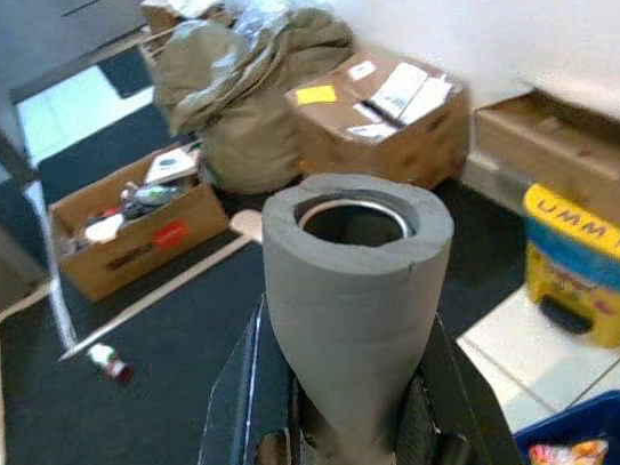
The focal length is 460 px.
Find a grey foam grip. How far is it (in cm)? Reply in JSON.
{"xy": [352, 306], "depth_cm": 6.0}
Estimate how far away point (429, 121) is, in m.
1.050
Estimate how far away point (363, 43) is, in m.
1.308
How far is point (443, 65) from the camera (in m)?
1.092
